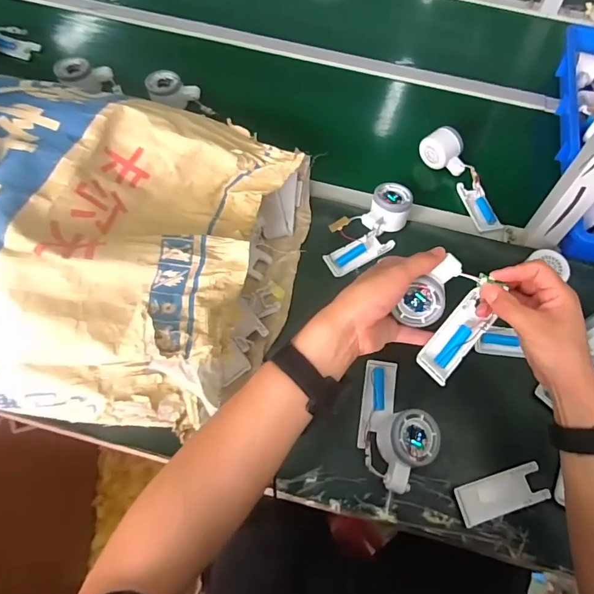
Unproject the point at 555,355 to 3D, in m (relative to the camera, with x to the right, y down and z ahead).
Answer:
(0.246, 0.054, 0.367)

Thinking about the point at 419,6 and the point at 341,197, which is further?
the point at 419,6

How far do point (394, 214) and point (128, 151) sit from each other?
35.1cm

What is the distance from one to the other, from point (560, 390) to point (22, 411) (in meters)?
0.539

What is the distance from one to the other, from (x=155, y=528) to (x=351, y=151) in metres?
0.856

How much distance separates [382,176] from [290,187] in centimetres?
45.7

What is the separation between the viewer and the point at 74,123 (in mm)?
479

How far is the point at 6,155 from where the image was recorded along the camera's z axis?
460mm

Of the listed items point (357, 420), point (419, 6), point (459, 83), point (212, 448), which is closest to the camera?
point (212, 448)

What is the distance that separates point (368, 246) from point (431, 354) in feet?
0.797

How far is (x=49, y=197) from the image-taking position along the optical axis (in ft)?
1.467

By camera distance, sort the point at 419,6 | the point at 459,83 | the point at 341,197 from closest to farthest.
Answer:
the point at 341,197
the point at 459,83
the point at 419,6

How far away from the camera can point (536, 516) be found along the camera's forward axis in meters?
0.467

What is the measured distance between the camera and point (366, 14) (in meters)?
1.038

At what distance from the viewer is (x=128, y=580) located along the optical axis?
0.316 m

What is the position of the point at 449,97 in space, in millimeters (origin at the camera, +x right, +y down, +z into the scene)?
(369, -480, 908)

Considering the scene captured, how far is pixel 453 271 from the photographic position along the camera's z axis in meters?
0.413

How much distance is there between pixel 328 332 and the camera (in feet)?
1.190

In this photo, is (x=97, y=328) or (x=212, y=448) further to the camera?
(x=97, y=328)

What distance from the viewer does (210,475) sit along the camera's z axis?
13.70 inches

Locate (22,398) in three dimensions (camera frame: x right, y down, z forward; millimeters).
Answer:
(-263, 95, 479)

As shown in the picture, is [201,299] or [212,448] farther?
[201,299]

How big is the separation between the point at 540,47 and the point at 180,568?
4.127 ft
